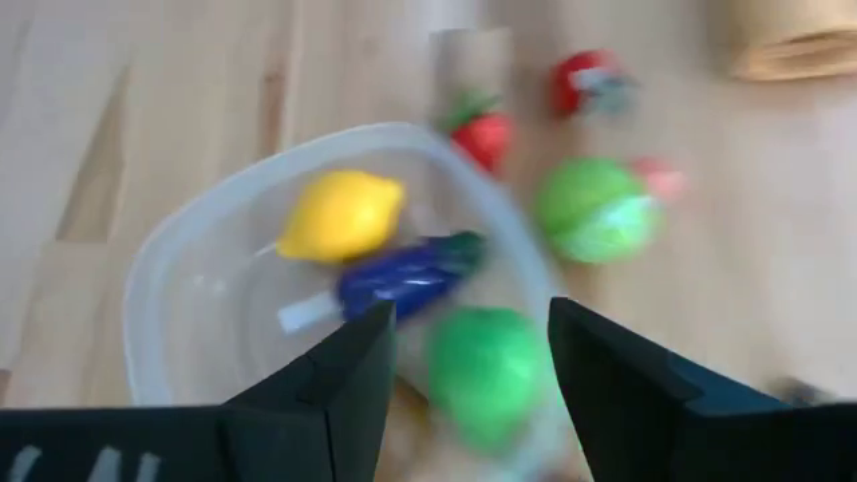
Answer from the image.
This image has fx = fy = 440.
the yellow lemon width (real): 4.6 cm.
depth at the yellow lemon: 18.8 cm.
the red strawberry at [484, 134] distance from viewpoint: 21.0 cm.
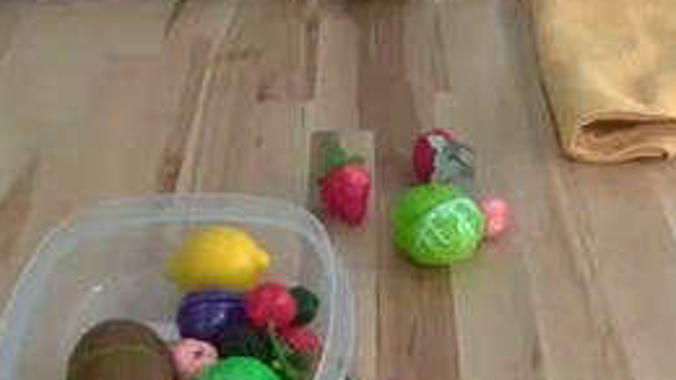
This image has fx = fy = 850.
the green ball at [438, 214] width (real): 4.9 cm.
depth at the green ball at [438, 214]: 46.6 cm.
